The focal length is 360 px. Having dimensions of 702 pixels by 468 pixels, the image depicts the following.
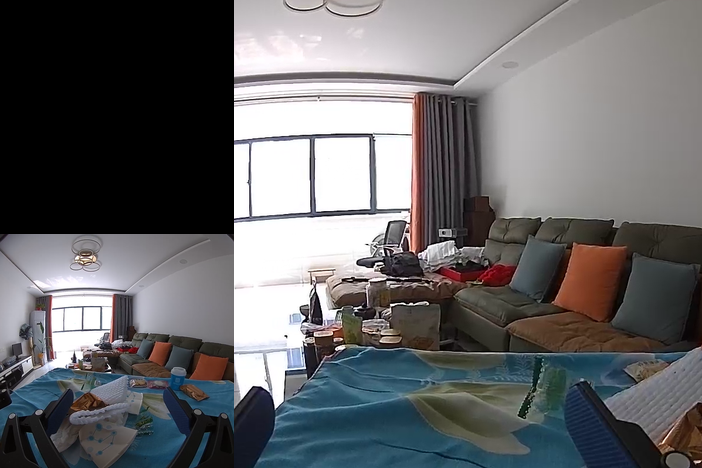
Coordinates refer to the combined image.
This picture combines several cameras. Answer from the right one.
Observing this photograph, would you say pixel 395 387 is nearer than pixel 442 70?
Yes

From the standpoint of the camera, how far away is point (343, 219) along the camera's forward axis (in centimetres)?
452.6

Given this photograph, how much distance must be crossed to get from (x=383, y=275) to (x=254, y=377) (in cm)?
130.1

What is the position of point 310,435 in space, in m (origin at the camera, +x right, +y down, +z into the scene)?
(-0.135, 0.173, 0.256)

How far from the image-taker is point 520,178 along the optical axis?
3.22m

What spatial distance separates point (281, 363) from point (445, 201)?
232.8 cm

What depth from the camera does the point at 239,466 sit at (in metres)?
0.06

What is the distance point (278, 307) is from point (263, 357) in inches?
51.82

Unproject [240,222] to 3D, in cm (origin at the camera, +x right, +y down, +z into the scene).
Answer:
(-284.1, -23.1, 392.7)

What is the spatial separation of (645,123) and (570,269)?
1.03m

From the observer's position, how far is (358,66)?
9.948 ft

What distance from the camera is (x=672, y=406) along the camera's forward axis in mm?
245

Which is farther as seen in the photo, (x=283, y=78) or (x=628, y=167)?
(x=283, y=78)

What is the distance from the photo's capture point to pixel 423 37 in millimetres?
2653

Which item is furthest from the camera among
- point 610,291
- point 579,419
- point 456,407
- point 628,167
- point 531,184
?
point 531,184

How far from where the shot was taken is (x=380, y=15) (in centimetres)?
225.0

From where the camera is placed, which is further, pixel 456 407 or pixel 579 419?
pixel 456 407

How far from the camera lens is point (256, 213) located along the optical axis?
401.6 centimetres

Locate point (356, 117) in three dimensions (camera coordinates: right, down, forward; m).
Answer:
(-1.306, -1.451, 4.099)

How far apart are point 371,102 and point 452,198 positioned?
139.7 cm

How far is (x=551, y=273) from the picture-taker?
219.3cm

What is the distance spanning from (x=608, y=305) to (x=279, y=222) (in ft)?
13.08

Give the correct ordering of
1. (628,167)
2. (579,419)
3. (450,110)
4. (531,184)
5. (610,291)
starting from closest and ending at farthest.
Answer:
(579,419)
(610,291)
(628,167)
(531,184)
(450,110)
